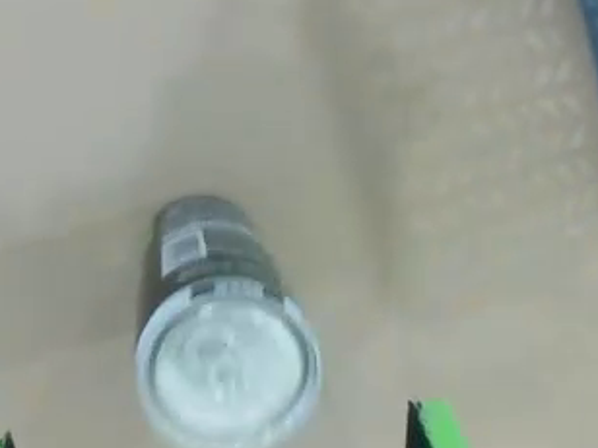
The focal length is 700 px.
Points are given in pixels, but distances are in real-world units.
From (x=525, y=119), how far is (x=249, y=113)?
5.70 inches

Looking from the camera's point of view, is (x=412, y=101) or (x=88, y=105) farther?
(x=412, y=101)

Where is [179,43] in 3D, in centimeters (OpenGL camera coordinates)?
(-5.3, 8.2, -30.7)

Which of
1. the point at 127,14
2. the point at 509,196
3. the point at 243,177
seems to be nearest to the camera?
the point at 127,14

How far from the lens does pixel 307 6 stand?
316 mm

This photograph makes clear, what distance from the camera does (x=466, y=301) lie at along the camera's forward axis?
1.219 feet

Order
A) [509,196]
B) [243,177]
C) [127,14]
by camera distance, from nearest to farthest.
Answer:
[127,14], [243,177], [509,196]

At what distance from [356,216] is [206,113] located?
89 mm

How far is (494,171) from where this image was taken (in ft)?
1.170

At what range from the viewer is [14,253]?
31.4cm

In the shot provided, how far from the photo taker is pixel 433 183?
35.0 centimetres

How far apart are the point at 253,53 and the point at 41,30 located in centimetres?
9.7

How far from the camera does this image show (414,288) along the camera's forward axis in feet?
1.190

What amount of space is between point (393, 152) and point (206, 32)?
4.21 inches

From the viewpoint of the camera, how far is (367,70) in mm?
329

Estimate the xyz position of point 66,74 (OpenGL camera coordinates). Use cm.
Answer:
(-10.4, 6.8, -30.0)

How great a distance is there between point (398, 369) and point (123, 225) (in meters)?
0.166

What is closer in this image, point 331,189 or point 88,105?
point 88,105

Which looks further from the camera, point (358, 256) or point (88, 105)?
point (358, 256)

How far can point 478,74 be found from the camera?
34.2 centimetres

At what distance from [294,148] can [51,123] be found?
11.4 centimetres

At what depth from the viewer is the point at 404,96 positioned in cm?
33.6

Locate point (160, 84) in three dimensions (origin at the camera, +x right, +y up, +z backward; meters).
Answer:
(-0.062, 0.064, -0.310)
